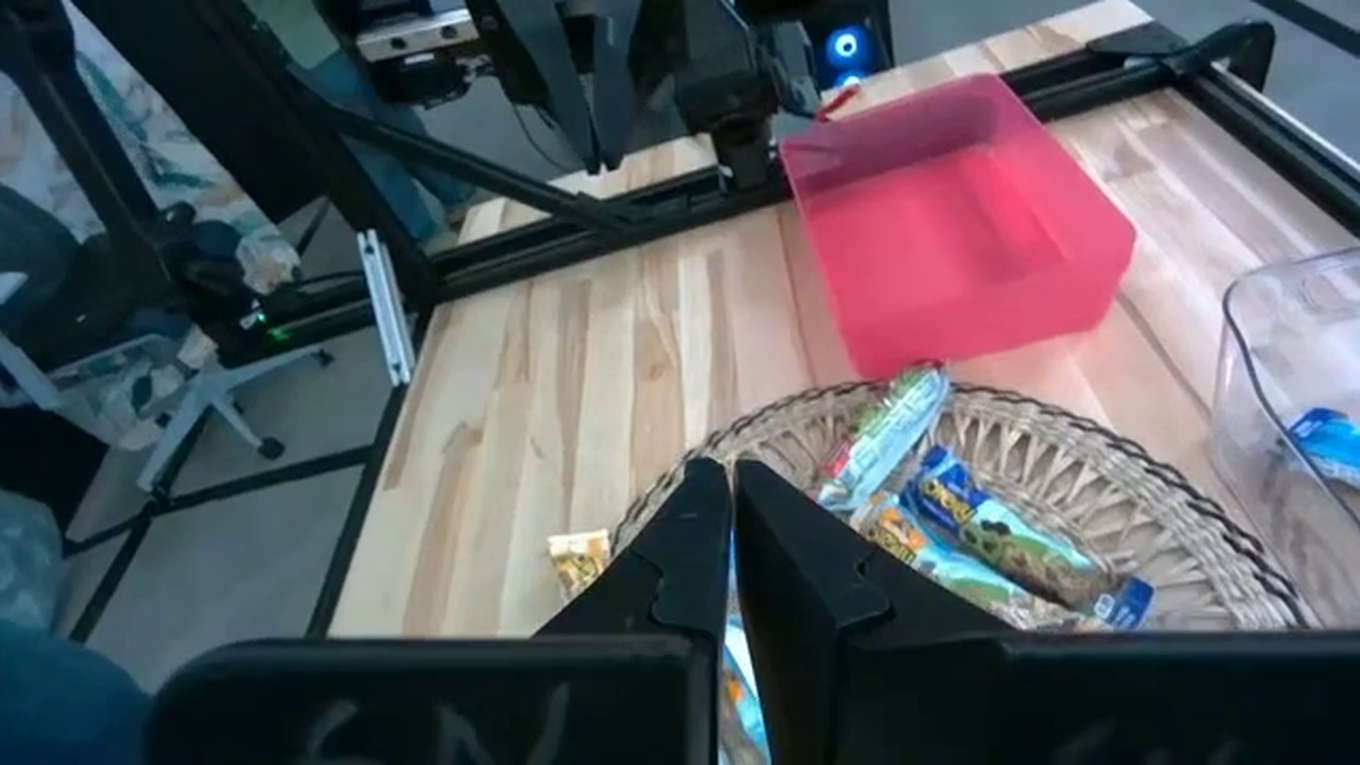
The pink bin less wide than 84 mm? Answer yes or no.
no

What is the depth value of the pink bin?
The pink bin appears at a camera distance of 546 mm.

